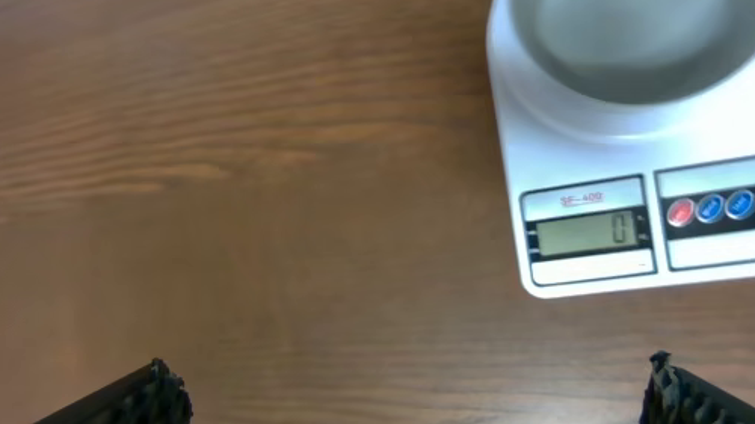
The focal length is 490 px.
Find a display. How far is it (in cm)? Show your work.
Position in the image: (598, 231)
Edge pixels: (539, 239), (635, 227)
Size in pixels = √((635 - 539)² + (239 - 227)²) = 97 px
Actual size ≈ 5.2 cm
Distance = focal length × actual size / size in pixels = 490 × 5.2 / 97 = 26.3 cm
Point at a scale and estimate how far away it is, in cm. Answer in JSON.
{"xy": [662, 190], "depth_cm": 26.5}
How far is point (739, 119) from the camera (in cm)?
25.7
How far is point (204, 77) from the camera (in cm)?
37.5
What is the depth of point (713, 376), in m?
0.266
